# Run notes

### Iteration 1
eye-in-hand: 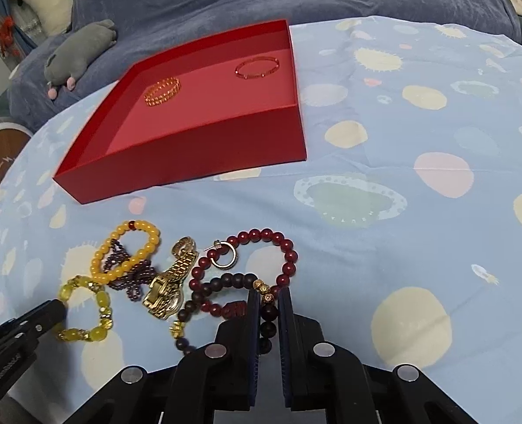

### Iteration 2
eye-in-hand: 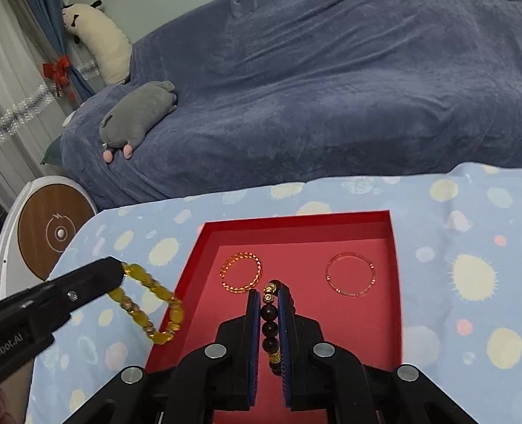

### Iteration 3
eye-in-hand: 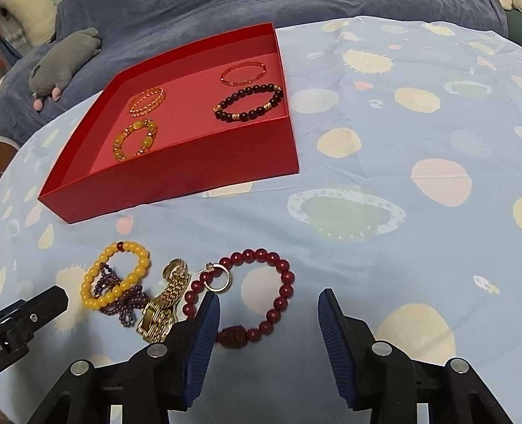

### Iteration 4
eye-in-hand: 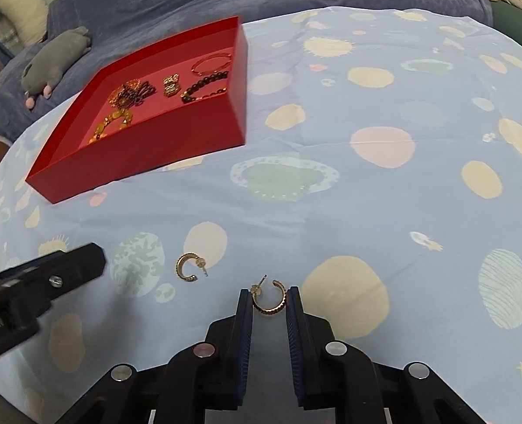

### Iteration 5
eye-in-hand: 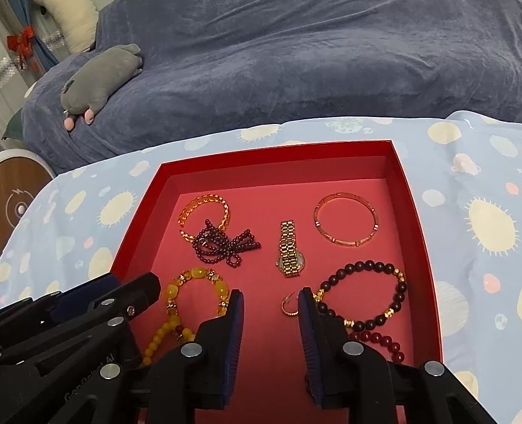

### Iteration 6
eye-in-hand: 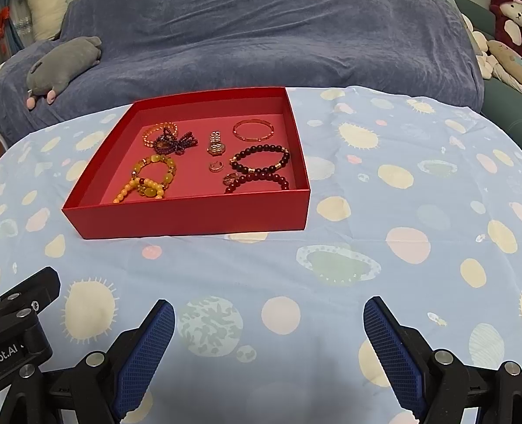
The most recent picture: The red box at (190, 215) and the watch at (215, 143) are 0.142 m apart.
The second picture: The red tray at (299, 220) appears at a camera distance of 0.324 m.
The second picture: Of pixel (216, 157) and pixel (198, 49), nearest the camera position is pixel (216, 157).
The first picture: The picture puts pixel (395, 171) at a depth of 0.173 m.
